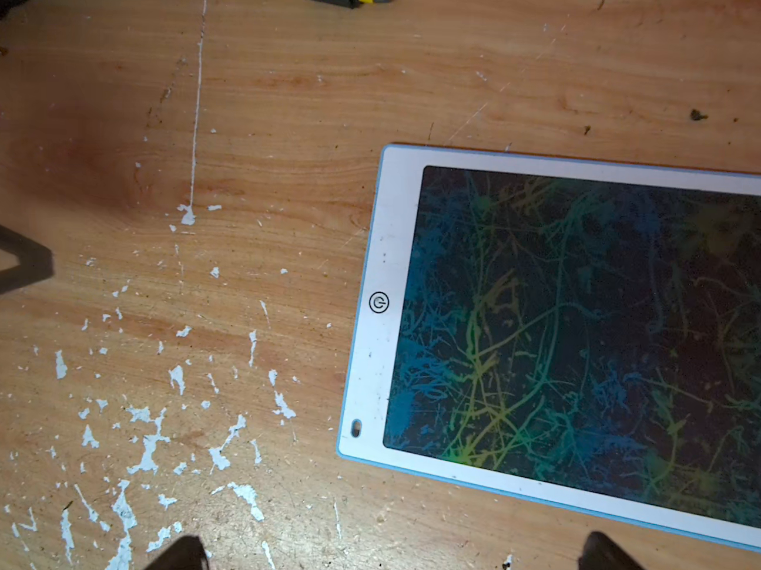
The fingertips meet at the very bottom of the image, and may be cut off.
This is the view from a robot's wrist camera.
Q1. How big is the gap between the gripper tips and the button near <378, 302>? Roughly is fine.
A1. 17 cm

